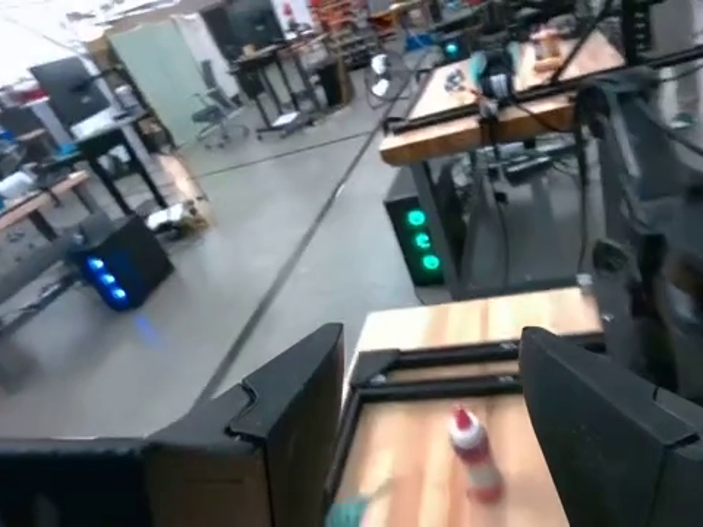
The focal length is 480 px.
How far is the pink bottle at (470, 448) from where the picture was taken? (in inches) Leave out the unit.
16.7

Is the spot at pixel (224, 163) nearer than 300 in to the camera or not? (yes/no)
yes

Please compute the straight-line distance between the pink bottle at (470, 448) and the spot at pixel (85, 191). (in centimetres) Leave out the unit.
393.6

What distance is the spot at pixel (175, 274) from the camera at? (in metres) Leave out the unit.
3.596

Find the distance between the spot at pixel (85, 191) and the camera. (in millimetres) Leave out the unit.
3699

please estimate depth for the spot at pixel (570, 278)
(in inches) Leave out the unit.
75.0

